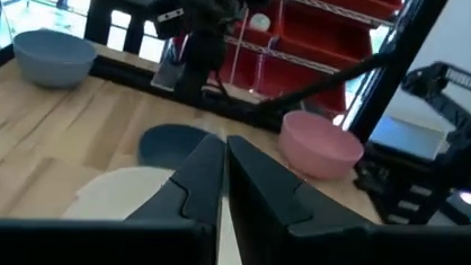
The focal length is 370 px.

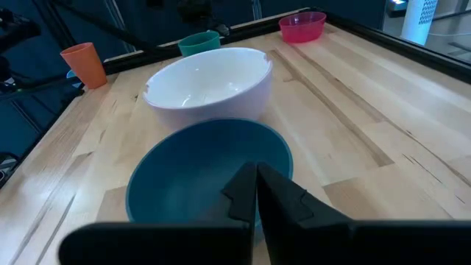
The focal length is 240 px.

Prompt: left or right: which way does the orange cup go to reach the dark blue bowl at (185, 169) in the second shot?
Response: right

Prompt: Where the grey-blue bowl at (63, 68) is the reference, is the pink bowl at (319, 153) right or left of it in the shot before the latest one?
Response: right

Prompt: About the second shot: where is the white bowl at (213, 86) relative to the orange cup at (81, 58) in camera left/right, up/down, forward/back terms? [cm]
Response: 34.4 to the right, 10.5 down, 17.6 back

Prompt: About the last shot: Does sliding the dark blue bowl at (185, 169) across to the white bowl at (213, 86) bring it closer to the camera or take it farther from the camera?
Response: farther

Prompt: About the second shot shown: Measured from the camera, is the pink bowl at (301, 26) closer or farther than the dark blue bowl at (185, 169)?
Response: farther

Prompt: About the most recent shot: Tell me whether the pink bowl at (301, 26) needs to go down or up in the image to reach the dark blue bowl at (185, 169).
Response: down

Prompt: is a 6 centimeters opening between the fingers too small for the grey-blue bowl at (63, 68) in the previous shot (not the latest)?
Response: yes

